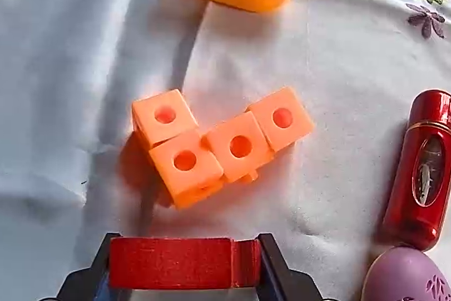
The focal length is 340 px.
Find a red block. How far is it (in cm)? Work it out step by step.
Pixel: (160, 264)
Edges: (184, 238), (184, 289)
Span in pixels = 289 - 238 = 51 px
Actual span: about 1.5 cm
Depth = focal length * actual span / span in pixels = 340 * 1.5 / 51 = 10.0 cm
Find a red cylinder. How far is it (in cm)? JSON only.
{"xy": [420, 194], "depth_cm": 10.7}
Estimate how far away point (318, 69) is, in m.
0.152
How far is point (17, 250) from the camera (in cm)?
12.7
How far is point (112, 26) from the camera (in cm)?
16.9
